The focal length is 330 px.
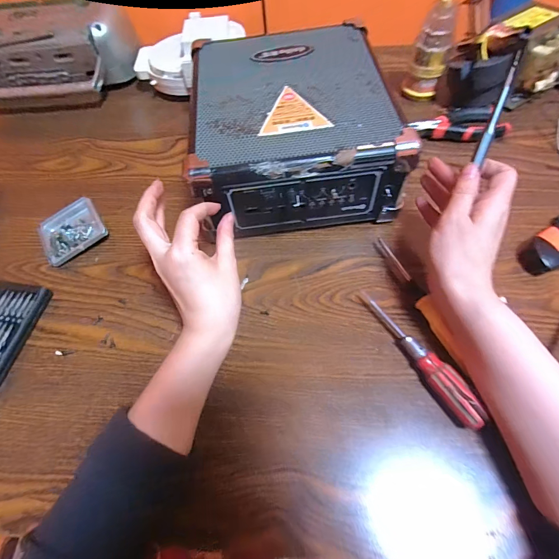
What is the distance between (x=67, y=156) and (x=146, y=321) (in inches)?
11.48

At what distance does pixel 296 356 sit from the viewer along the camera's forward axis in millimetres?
302

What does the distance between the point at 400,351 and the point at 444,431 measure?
0.234 feet

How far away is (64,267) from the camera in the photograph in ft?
1.19

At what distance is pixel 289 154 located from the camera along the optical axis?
0.30m

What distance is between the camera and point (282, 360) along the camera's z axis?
11.84 inches

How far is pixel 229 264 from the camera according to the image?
27.7 centimetres

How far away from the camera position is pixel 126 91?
532mm

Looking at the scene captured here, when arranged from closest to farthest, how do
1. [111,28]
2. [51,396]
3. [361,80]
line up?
[51,396] → [361,80] → [111,28]

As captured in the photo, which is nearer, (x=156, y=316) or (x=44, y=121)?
(x=156, y=316)

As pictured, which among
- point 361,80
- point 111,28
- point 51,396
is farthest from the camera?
point 111,28

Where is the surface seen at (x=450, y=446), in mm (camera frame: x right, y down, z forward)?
(137, 135, 257)

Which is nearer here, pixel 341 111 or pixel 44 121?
pixel 341 111

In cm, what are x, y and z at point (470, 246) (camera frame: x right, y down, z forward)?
(14.6, -2.5, 25.0)

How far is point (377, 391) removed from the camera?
284 millimetres

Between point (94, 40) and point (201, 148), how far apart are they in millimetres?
323

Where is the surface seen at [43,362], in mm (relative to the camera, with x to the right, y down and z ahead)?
(-228, 81, 312)

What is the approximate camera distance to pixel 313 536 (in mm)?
234

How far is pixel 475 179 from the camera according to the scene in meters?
0.27

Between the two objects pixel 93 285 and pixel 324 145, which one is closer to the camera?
pixel 324 145

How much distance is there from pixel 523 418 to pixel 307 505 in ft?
0.55

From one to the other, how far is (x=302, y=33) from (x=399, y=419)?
435 mm

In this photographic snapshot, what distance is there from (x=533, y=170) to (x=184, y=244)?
429 mm
